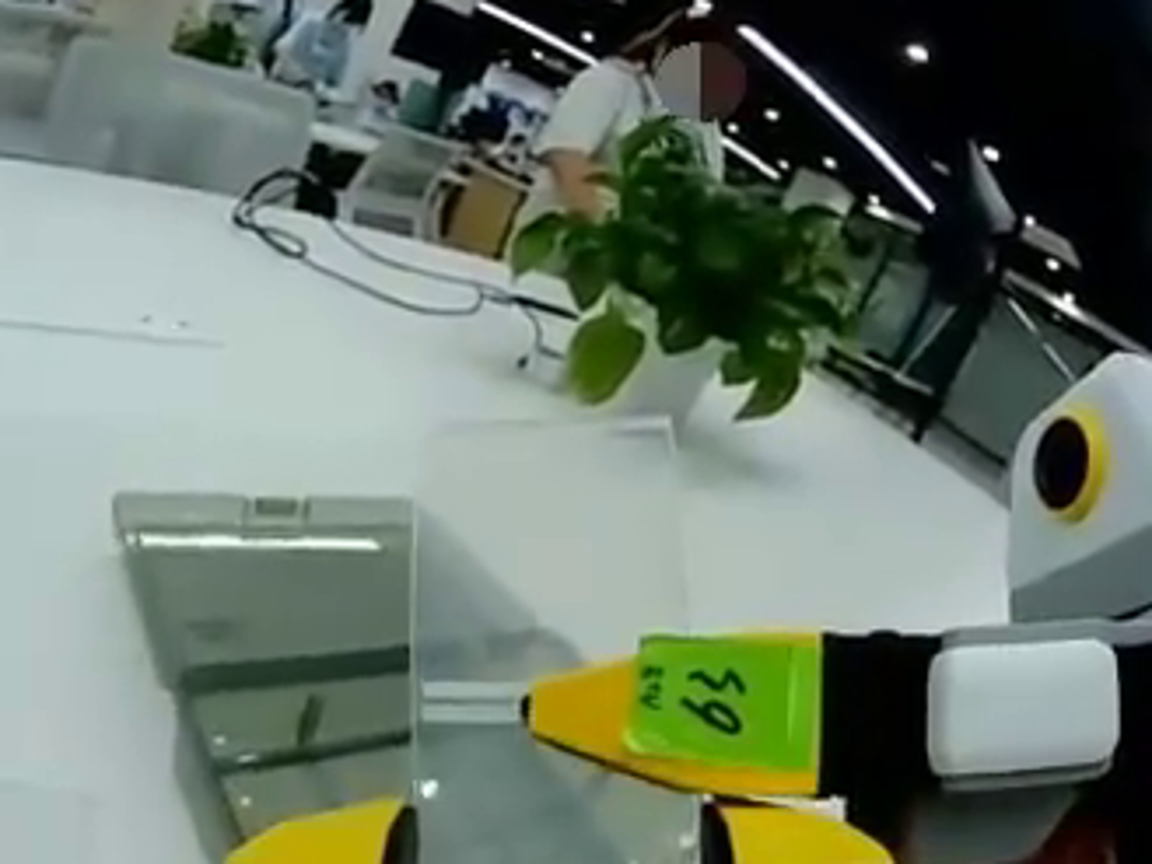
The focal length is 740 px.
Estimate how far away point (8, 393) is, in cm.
34.9
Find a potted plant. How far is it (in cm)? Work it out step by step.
Pixel: (702, 285)
Endpoints: (555, 218), (807, 364)
Size in pixels = sqrt((807 - 555)**2 + (364 - 218)**2) = 291 px
Physical size ~ 29.0 cm
Depth = focal length * physical size / size in pixels = 740 * 29.0 / 291 = 73.7 cm
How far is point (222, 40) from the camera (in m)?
2.529
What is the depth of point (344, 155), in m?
2.847
